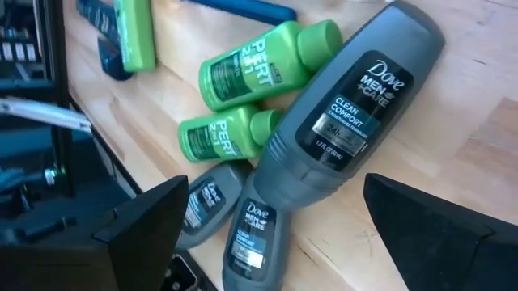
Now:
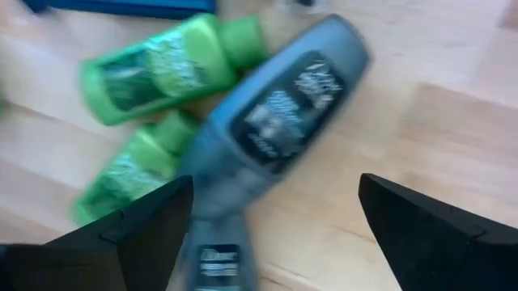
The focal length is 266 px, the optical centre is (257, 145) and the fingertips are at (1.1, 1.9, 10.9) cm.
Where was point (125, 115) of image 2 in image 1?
[223, 104]
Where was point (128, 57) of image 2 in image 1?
[228, 58]
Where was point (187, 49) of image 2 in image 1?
[268, 52]
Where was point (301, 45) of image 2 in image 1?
[360, 45]
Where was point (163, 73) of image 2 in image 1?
[249, 72]
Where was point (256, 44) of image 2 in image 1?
[325, 47]
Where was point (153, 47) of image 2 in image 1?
[245, 50]
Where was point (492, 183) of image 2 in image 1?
out of view
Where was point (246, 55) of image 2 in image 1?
[314, 57]
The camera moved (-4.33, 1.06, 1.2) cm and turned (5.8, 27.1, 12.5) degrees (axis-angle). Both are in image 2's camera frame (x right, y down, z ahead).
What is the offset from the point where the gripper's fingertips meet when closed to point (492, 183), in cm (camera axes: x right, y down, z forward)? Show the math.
Same point in image 1: out of view, so can't triangulate
Estimated depth: about 12.5 cm
Right of the camera: about 11.2 cm
Down from the camera: about 1.8 cm
From the fingertips = (right, down, depth) - fingertips = (11.2, 1.8, 12.5) - (1.1, 1.9, 10.9) = (10.1, -0.1, 1.6) cm
Between the fingers? no
